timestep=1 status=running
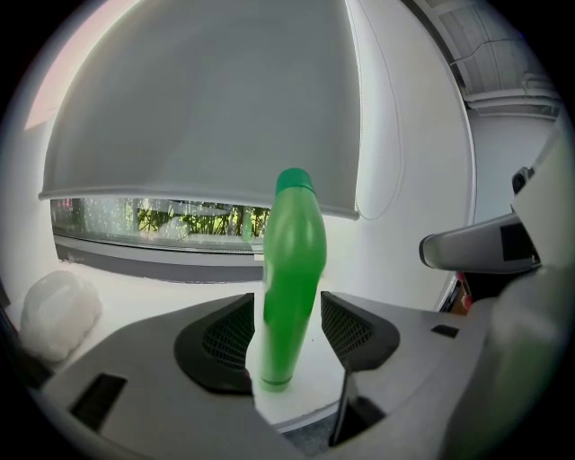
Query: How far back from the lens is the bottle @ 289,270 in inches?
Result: Roughly 2.7 inches from the viewpoint.
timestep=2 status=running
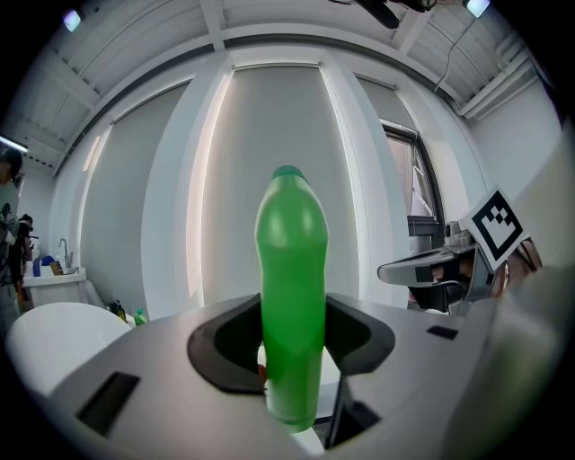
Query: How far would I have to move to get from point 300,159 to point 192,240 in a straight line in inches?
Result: Best guess: 25.4 inches.
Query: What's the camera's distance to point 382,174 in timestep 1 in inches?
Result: Estimated at 8.4 inches.
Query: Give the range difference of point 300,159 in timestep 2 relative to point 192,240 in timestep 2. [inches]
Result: by 4.7 inches
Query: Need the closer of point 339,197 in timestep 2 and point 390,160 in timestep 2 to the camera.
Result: Point 390,160 in timestep 2 is nearer the lens.
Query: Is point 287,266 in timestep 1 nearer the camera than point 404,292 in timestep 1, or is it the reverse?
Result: Point 287,266 in timestep 1.
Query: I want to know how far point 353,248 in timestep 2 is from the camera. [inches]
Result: Around 23.4 inches.
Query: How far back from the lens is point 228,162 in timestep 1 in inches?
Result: It's about 6.7 inches away.
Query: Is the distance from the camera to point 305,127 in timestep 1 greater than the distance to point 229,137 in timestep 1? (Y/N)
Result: Y.
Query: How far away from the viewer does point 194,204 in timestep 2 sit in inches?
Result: Roughly 21.4 inches.
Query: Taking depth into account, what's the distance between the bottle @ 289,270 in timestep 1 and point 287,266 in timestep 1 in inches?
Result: Roughly 0.1 inches.
